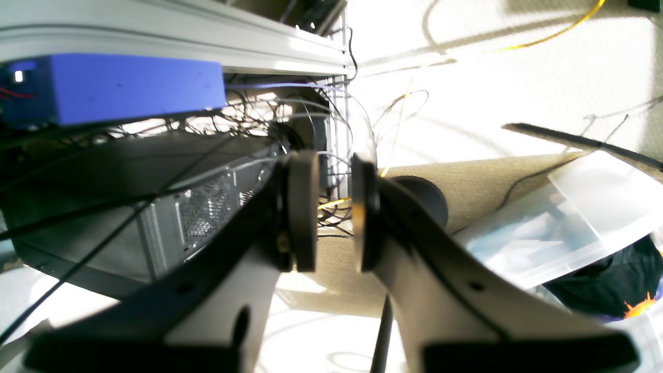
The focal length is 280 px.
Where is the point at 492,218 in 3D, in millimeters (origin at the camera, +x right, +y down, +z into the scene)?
(345, 68, 610)

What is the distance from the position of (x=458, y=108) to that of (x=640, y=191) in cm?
33.6

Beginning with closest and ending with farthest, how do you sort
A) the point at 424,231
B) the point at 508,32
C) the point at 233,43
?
1. the point at 424,231
2. the point at 233,43
3. the point at 508,32

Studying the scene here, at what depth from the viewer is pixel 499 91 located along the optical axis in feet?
1.960

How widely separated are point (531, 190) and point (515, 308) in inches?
28.67

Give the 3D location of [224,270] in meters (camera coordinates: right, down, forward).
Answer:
(-0.024, 0.018, 0.062)

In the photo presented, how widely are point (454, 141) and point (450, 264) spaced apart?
66.1 centimetres

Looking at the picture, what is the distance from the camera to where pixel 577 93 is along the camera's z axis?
55.5 cm

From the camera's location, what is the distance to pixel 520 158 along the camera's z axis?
630mm

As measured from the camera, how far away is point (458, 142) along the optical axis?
65.8 centimetres

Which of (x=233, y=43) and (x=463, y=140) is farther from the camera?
(x=463, y=140)

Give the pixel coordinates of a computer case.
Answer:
[198, 208]

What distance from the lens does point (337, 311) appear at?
36.01 inches

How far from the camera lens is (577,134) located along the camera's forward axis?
579 mm

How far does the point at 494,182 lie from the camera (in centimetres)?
66.5

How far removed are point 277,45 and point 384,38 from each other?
0.372 m

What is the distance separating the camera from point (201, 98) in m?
0.233

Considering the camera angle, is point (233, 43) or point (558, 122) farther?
point (558, 122)
